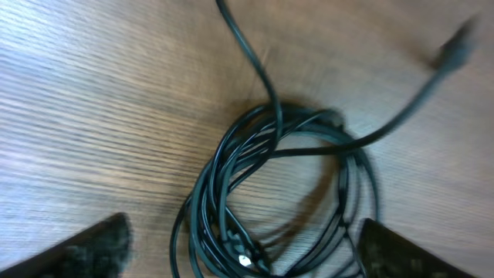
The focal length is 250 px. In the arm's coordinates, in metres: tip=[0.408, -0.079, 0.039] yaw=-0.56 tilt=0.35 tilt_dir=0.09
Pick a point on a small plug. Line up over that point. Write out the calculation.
Small plug: at (457, 49)
Spot straight below the gripper: (223, 183)
Error right in the image ~ 0.168 m
Error up in the image ~ 0.077 m
Image right, in the arm's axes = (cos(yaw), sin(yaw)) = (cos(-0.56), sin(-0.56)) = (0.847, -0.531)
Image up, in the arm's axes = (-sin(yaw), cos(yaw)) = (0.531, 0.847)
Move = error right * image right + error up * image up = 0.168 * (0.847, -0.531) + 0.077 * (0.531, 0.847) = (0.183, -0.024) m
Goal = tip + move = (0.408, -0.079) + (0.183, -0.024) = (0.591, -0.103) m
Distance to move = sqrt(0.183**2 + (-0.024)**2) = 0.185 m
Lined up to begin with (within 0.02 m)? 0.185 >= 0.02, so no
